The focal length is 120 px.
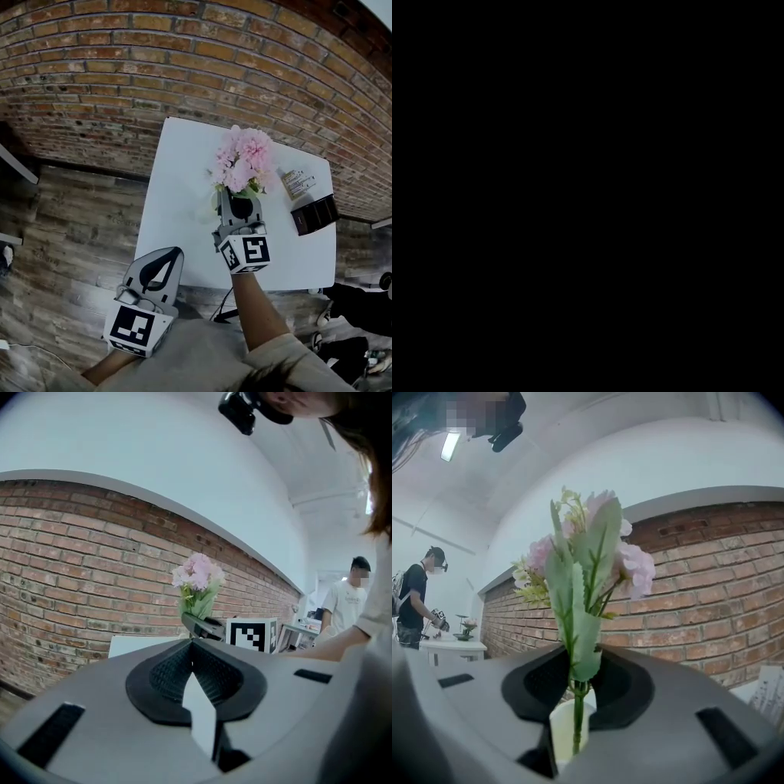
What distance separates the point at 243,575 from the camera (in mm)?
947

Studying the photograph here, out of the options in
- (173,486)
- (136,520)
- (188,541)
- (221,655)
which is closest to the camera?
(221,655)

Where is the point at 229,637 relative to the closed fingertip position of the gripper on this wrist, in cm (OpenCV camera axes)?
(4.6, 2.4, 5.4)

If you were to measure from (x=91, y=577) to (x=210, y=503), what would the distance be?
69.1cm

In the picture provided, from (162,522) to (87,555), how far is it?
15.88 inches

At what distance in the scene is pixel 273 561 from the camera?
0.965 meters

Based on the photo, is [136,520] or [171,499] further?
[136,520]

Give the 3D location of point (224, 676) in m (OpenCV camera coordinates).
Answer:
(0.020, 0.062, 0.068)

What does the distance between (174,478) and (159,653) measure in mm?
657

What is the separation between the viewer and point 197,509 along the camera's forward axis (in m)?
0.497

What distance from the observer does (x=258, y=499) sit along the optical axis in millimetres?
792

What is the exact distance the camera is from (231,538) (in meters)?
0.698

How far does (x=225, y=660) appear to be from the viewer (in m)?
0.071

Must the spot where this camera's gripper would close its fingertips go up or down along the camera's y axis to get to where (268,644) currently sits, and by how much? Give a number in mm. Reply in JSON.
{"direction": "down", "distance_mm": 28}

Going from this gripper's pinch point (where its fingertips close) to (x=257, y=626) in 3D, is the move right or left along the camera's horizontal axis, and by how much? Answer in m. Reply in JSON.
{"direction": "right", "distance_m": 0.083}

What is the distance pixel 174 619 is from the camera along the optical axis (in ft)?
2.148

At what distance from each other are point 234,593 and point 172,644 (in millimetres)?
870

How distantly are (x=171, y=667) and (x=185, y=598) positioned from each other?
0.587ft

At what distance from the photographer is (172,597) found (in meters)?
0.633

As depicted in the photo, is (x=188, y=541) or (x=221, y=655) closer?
(x=221, y=655)

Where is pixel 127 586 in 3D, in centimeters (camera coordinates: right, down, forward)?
(-32.7, -0.5, 50.3)

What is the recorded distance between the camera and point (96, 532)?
39.4 cm

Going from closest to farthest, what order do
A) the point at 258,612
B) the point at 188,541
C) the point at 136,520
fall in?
the point at 136,520 → the point at 188,541 → the point at 258,612

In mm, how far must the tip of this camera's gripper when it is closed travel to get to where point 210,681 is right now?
41

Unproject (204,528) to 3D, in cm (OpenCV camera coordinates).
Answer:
(5.8, -38.3, 69.4)

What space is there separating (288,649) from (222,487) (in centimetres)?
337.3

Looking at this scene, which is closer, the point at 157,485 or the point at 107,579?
the point at 157,485
